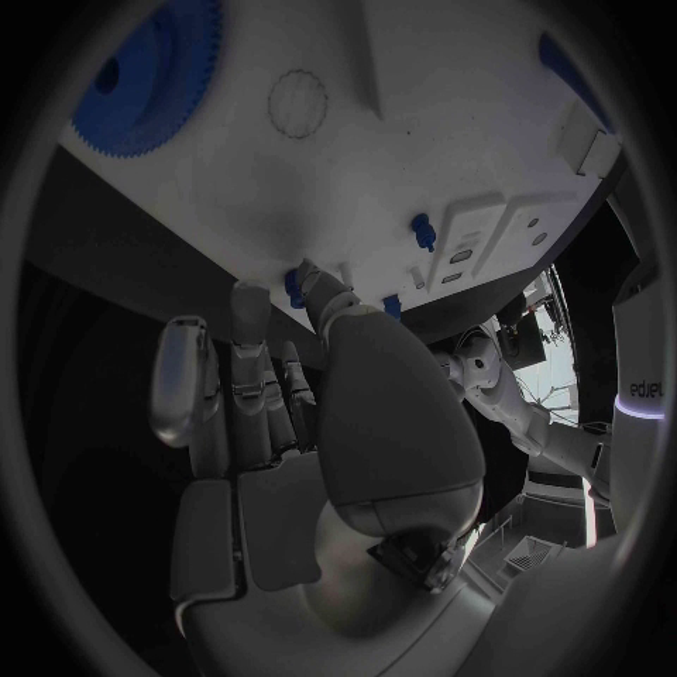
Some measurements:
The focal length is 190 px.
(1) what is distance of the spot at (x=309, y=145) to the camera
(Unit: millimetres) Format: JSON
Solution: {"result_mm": 67}
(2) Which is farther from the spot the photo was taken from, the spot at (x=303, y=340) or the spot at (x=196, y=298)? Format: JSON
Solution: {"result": "spot at (x=303, y=340)"}
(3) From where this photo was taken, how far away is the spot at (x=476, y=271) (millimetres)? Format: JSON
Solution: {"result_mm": 188}
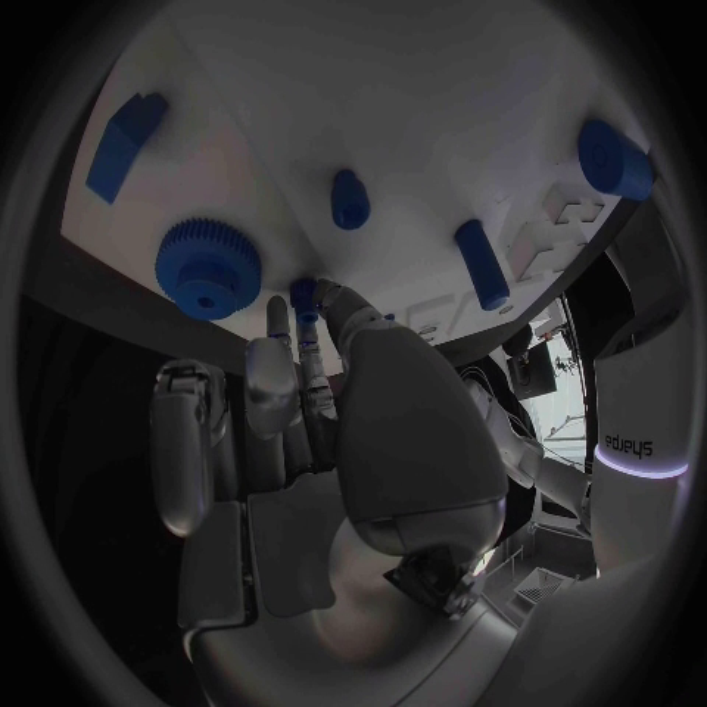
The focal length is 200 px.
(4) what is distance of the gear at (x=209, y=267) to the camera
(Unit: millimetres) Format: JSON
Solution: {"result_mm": 78}
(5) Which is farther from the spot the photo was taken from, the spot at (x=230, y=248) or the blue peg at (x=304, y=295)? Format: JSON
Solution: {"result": "blue peg at (x=304, y=295)"}
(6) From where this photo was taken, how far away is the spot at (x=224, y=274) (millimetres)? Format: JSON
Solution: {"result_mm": 84}
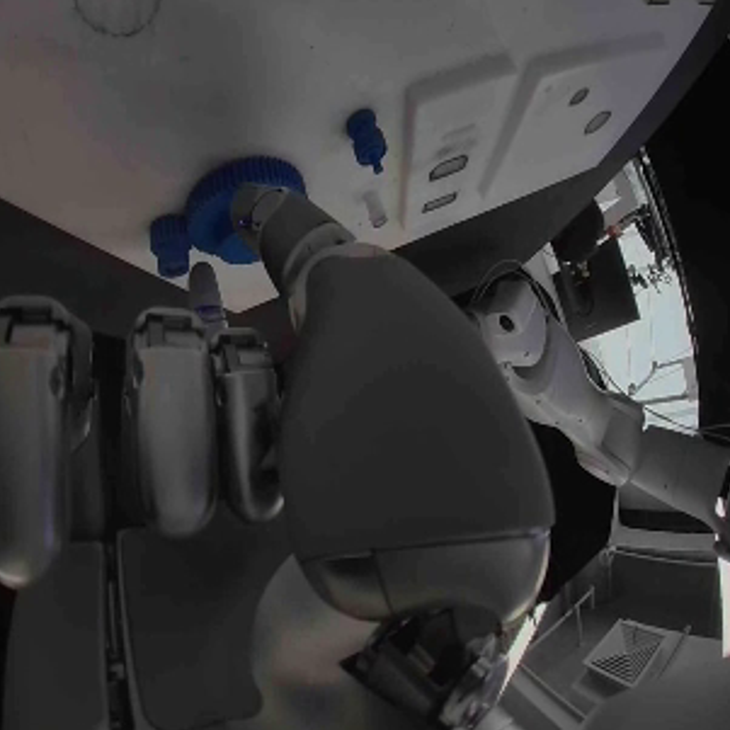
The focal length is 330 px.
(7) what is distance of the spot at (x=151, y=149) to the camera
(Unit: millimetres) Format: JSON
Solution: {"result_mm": 88}
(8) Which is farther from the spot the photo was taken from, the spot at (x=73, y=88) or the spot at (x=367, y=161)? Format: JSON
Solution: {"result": "spot at (x=367, y=161)"}
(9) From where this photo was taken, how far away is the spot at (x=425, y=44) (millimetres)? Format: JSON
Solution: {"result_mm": 96}
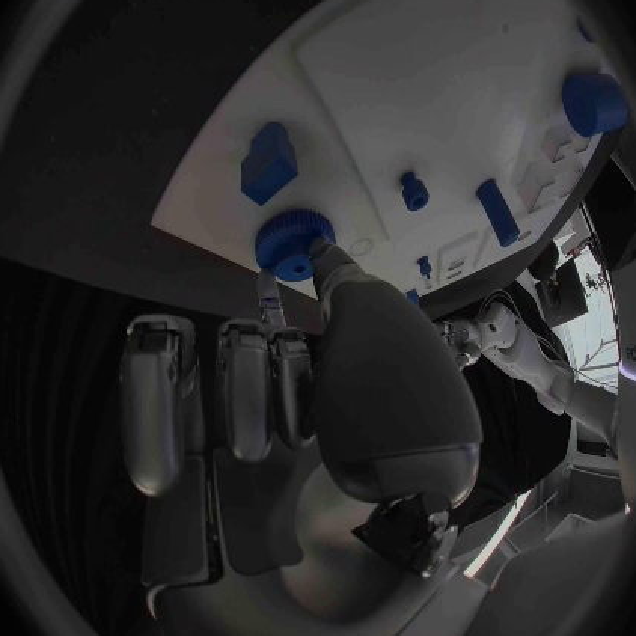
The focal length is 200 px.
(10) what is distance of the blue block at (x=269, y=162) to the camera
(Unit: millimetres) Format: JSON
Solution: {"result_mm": 63}
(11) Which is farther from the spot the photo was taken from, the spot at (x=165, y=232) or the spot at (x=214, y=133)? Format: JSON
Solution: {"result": "spot at (x=165, y=232)"}
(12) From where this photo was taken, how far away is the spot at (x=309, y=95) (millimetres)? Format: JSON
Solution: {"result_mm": 63}
